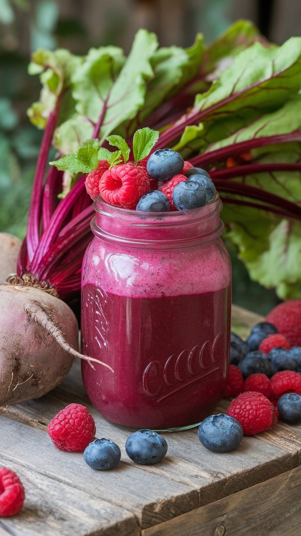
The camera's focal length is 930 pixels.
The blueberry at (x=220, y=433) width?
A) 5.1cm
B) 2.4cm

B)

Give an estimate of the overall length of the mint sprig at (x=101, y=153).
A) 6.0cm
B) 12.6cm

A)

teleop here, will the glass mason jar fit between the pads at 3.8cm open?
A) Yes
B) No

B)

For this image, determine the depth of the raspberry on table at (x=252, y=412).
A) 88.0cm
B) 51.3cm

B)

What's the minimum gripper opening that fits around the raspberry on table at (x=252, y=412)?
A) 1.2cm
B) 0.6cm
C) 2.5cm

C)

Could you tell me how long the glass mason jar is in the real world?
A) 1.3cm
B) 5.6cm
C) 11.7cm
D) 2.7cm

C)

